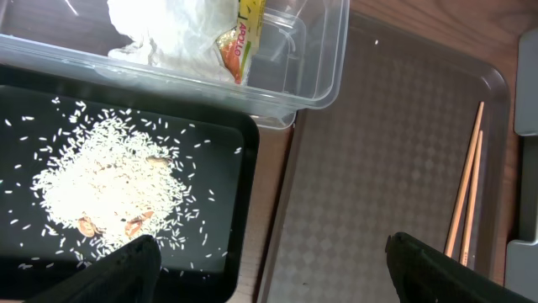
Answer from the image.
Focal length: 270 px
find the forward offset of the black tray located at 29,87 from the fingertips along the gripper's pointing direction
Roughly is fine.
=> About 19cm, forward only.
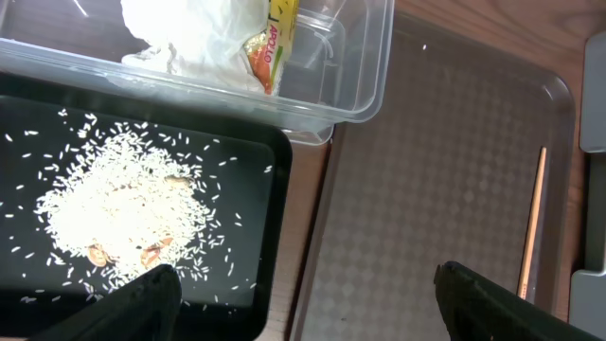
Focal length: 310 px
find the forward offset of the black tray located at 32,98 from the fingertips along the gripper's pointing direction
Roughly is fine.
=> About 19cm, forward only.
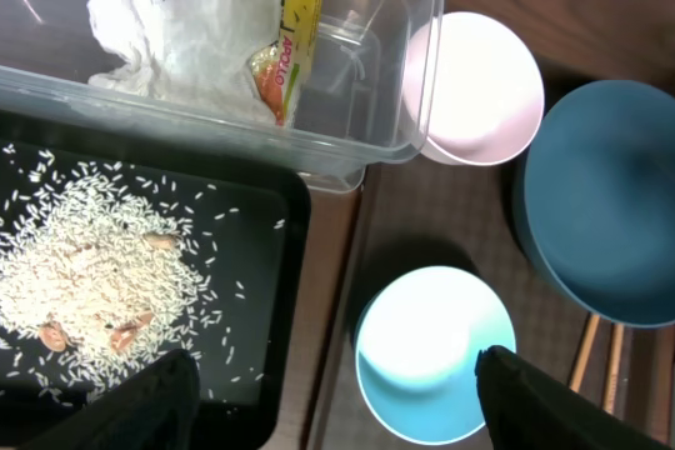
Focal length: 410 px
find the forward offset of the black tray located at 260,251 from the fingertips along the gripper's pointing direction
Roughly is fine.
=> About 19cm, forward only.
